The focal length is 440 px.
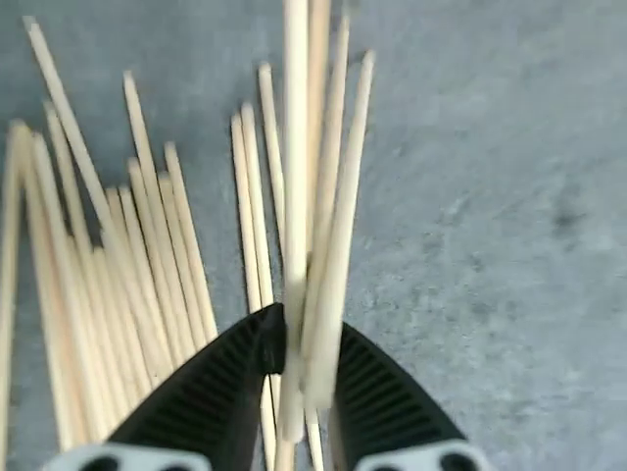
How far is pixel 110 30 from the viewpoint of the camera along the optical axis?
8.31 inches

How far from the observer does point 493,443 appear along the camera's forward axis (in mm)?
225

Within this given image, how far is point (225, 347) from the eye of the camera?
105 mm

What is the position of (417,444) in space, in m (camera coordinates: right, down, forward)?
(0.016, 0.037, 0.079)

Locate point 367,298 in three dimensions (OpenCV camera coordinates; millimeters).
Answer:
(21, 31, 221)

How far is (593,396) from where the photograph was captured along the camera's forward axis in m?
0.234

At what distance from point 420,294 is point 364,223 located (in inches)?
1.82

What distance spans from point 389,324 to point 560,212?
11.1cm

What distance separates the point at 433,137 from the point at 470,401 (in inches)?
5.36

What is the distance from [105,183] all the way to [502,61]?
21.1 cm

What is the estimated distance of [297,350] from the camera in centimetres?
12.5

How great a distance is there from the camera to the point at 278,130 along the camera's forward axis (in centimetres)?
21.9

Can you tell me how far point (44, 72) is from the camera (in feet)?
0.681

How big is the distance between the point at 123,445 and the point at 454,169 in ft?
0.650

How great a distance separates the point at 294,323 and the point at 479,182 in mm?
150

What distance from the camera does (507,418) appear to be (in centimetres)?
22.7

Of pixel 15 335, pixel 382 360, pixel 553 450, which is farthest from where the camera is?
pixel 553 450

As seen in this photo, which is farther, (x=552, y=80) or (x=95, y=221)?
(x=552, y=80)

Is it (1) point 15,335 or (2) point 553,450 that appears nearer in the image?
(1) point 15,335

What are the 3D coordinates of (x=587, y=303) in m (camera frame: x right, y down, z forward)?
(0.140, 0.036, 0.237)

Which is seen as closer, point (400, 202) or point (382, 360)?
point (382, 360)

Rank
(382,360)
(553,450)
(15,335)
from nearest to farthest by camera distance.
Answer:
(382,360) < (15,335) < (553,450)

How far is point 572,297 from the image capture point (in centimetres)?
23.6
